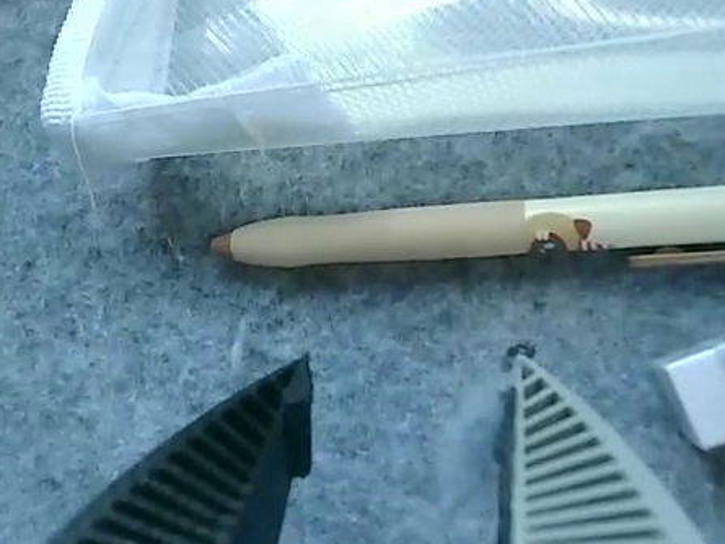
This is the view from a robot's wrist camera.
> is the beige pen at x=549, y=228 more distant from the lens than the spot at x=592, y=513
yes
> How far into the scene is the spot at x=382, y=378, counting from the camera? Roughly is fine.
It's roughly 15 centimetres from the lens.
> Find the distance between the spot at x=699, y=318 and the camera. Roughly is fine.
It's about 14 centimetres away.
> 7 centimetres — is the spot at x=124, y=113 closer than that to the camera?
no
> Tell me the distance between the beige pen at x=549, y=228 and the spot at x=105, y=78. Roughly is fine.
That's roughly 10 centimetres.
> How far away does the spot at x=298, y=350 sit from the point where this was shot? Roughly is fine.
Around 16 centimetres.
